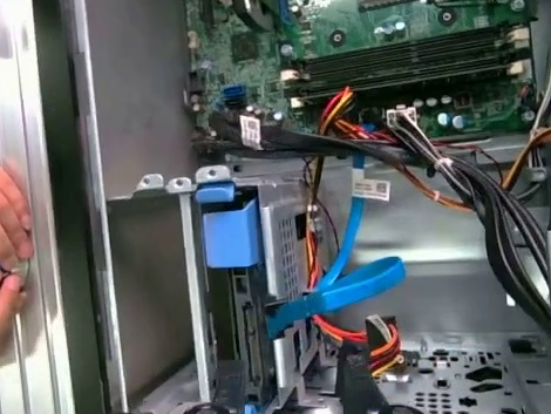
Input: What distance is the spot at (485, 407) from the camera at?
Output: 25.2 cm
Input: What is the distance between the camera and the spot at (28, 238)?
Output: 45.1 cm
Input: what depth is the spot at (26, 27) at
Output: 44.1 cm
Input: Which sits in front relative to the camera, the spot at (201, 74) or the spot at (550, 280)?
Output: The spot at (550, 280)
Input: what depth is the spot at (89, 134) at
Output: 22.6 cm
